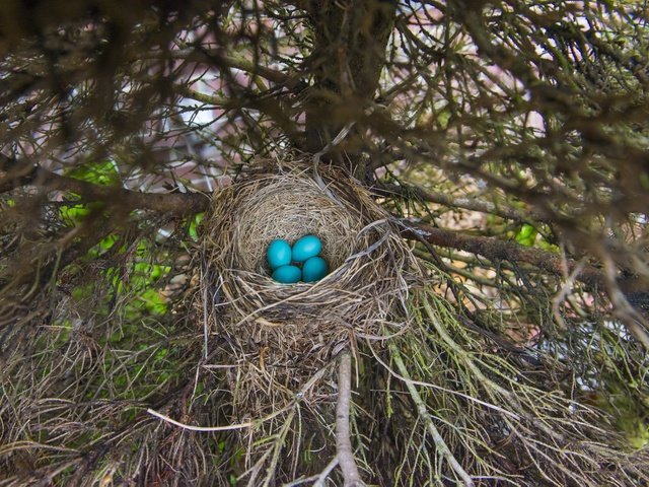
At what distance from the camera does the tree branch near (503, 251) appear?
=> It's 0.644 m away.
